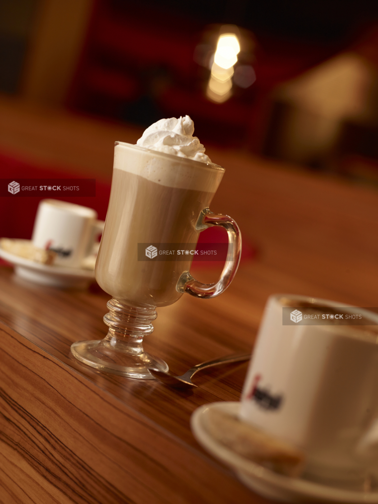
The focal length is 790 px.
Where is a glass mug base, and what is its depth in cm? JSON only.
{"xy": [116, 359], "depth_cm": 50.7}
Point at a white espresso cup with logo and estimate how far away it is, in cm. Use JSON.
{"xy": [66, 231], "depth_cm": 72.3}
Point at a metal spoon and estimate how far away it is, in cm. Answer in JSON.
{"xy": [193, 370], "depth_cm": 52.1}
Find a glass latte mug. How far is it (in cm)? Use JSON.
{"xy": [151, 283], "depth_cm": 50.5}
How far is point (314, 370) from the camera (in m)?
0.40
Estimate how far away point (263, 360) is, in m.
0.41
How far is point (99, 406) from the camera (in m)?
0.46
